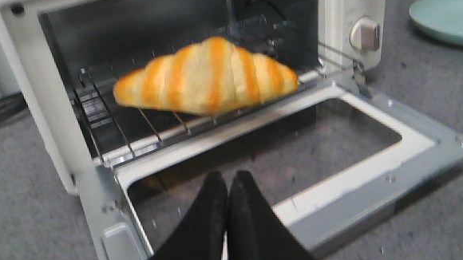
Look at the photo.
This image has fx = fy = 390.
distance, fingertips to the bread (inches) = 7.9
